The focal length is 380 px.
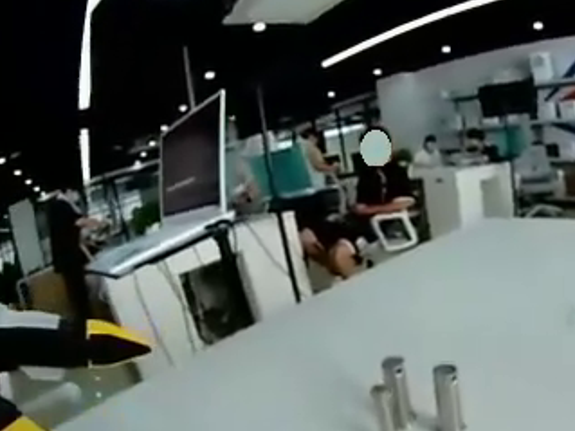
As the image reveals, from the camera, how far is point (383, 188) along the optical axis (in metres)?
2.56

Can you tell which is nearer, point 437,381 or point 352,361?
point 437,381

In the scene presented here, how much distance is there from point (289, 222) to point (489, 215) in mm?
2317

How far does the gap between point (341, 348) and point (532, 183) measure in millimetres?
4246

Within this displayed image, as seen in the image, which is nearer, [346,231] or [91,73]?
[346,231]

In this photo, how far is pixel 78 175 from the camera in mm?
4711

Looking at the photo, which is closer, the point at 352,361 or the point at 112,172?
the point at 352,361

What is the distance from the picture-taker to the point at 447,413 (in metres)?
0.24

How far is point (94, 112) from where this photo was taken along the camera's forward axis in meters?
4.75

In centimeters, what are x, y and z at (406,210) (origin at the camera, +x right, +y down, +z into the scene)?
(80.3, -4.6, 251.3)

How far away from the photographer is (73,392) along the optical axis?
0.88 metres

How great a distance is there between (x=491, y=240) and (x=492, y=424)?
0.64 meters

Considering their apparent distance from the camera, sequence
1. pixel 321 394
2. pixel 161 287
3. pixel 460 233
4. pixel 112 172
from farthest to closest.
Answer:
pixel 112 172 → pixel 161 287 → pixel 460 233 → pixel 321 394

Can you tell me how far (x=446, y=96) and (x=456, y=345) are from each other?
6.10m

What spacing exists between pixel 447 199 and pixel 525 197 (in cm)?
124.2

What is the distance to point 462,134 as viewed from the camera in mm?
5407

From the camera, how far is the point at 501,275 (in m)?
0.56

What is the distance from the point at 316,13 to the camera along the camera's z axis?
3.53m

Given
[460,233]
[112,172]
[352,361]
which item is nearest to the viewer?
[352,361]

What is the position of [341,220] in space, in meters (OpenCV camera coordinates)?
(0.373, 0.037, 2.623)

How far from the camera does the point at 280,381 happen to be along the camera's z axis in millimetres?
416

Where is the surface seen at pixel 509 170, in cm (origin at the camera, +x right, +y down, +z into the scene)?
(219.2, -53.3, 338.7)

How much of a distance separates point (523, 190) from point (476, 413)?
426.1 centimetres
